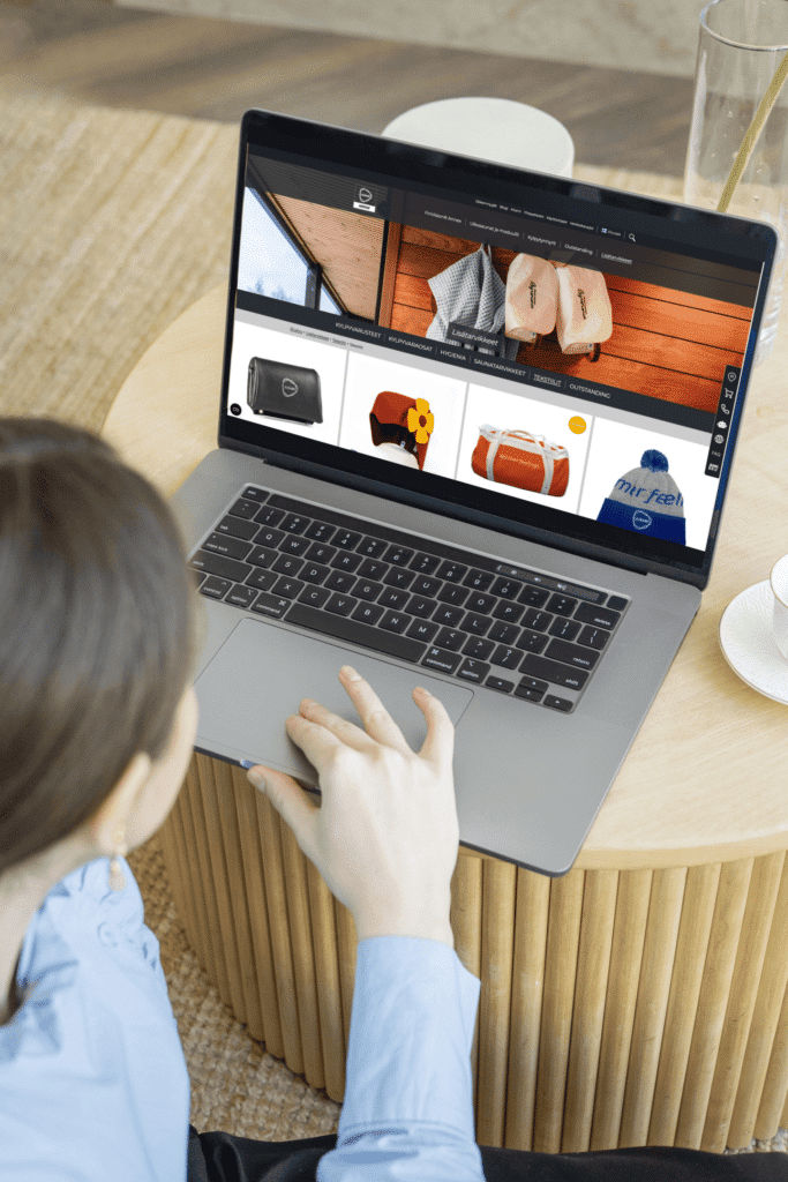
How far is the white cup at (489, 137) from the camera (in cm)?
129.8
